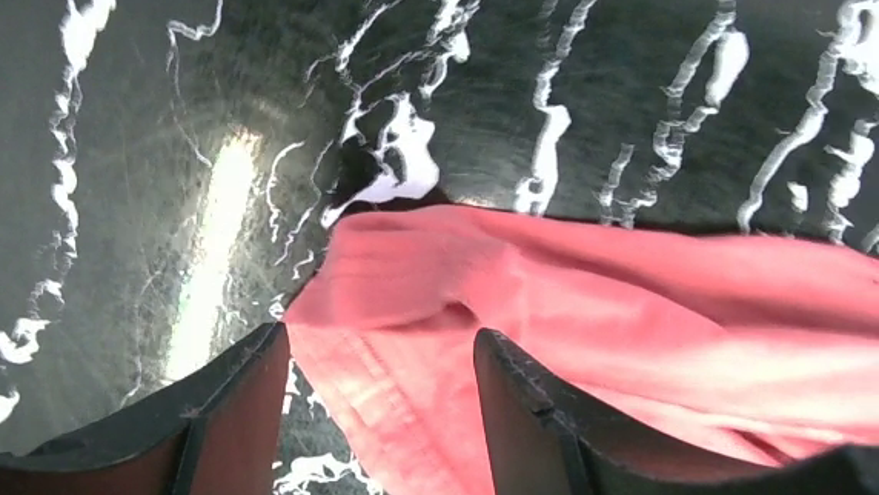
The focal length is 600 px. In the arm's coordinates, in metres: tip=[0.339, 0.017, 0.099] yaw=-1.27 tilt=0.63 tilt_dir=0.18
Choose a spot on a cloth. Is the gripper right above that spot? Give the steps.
Cloth: at (733, 342)
Where the gripper would land: (365, 259)
Error right in the image ≈ 0.136 m
Error up in the image ≈ -0.024 m
Image right, in the arm's axes = (cos(yaw), sin(yaw)) = (cos(-1.27), sin(-1.27)) = (0.296, -0.955)
Image up, in the arm's axes = (-sin(yaw), cos(yaw)) = (0.955, 0.296)
Move = error right * image right + error up * image up = 0.136 * (0.296, -0.955) + (-0.024) * (0.955, 0.296) = (0.017, -0.137) m
Target = tip + move = (0.339, 0.017) + (0.017, -0.137) = (0.356, -0.120) m
Distance to move = sqrt(0.017^2 + (-0.137)^2) = 0.138 m
Lined up (within 0.02 m)? 0.138 >= 0.02, so no
